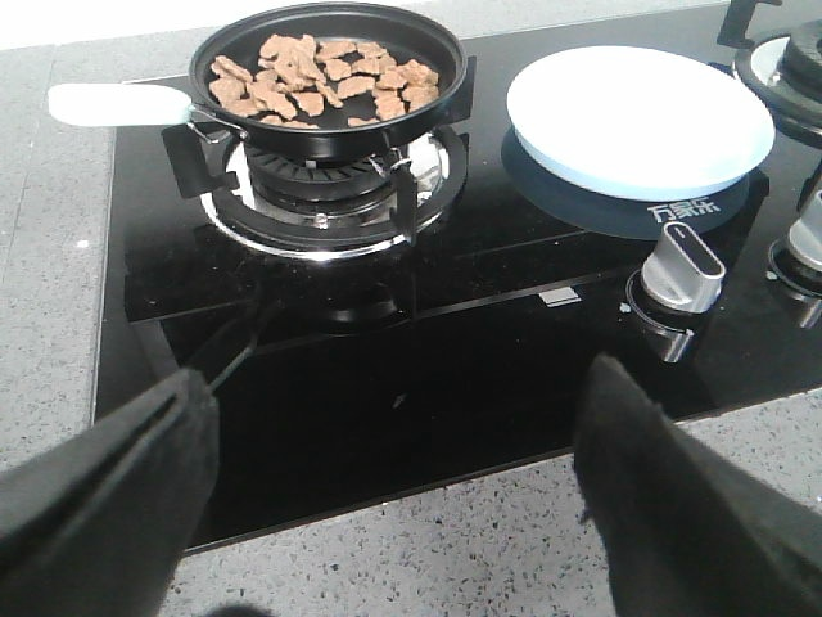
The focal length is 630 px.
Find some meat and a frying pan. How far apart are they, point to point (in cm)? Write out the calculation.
Meat: at (357, 84), depth ≈ 39.6 cm
Frying pan: at (409, 35), depth ≈ 42.7 cm
Difference in the image plane ≈ 5.3 cm
Depth difference = 42.7 − 39.6 = 3.1 cm
Total distance = √(difference in the image plane² + depth difference²) = √(5.3² + 3.1²) = 6.1 cm
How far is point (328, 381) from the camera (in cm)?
32.4
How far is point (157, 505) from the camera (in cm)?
8.5
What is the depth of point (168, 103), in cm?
31.4
